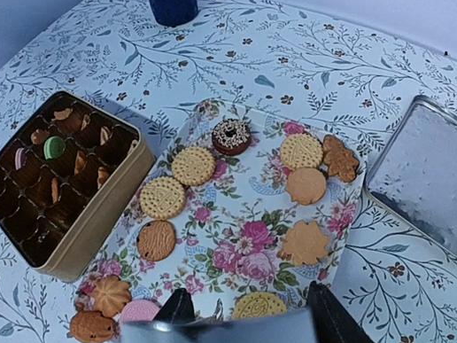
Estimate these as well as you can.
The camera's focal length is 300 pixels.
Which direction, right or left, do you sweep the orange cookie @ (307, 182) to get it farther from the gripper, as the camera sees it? right
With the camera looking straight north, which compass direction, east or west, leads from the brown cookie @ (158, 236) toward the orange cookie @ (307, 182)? east
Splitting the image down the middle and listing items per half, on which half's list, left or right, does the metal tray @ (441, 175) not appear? left
